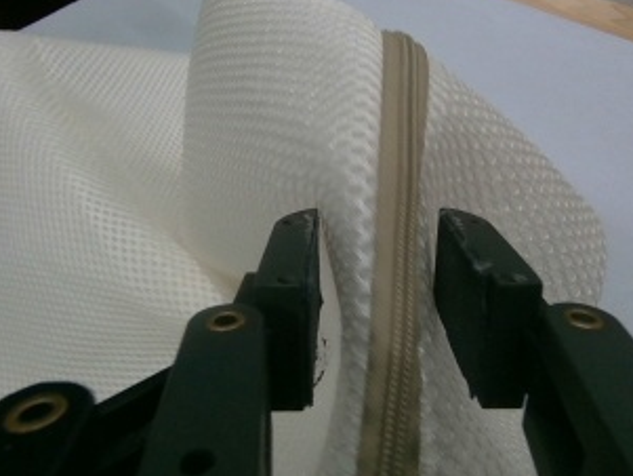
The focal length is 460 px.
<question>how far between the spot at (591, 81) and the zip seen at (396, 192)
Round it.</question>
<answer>30 centimetres.</answer>
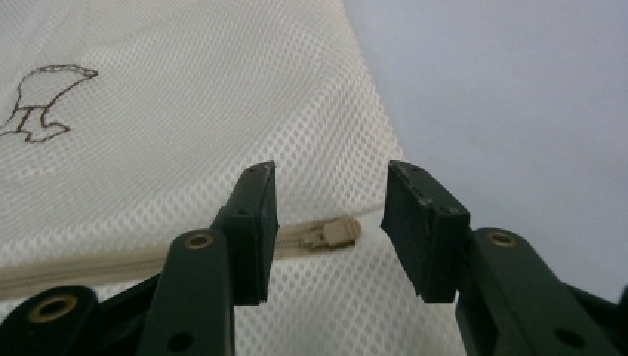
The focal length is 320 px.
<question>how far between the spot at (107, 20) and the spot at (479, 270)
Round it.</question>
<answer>33 centimetres.</answer>
